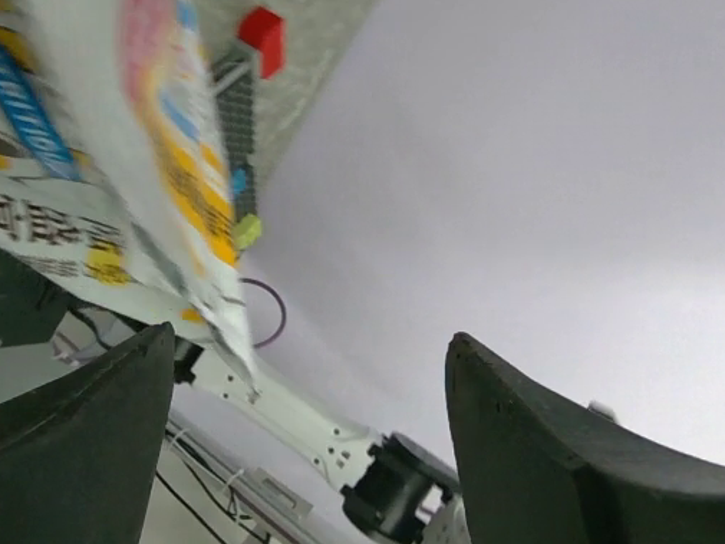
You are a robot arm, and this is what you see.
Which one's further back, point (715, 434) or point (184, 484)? Point (184, 484)
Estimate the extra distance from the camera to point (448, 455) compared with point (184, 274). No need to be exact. Around 0.64 meters
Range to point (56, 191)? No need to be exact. Around 0.26 meters
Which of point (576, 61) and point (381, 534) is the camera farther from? Point (576, 61)
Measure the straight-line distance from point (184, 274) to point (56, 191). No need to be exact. Around 0.07 meters
